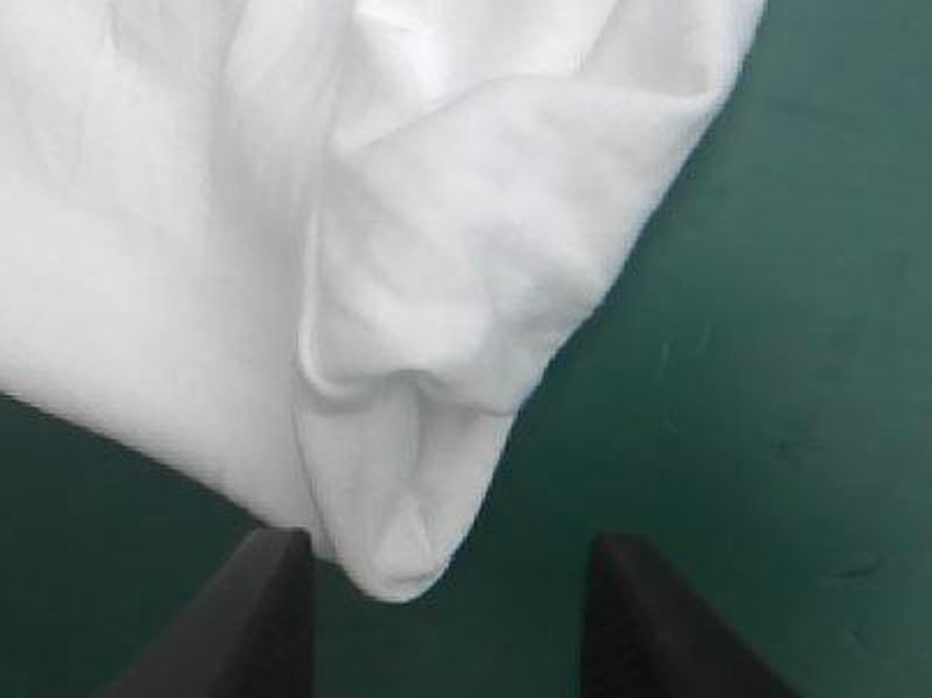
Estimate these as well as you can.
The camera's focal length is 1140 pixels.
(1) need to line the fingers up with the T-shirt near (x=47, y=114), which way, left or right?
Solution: left
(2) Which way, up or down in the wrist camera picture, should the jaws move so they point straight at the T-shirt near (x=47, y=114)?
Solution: up
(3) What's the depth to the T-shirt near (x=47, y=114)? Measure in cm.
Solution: 19.9
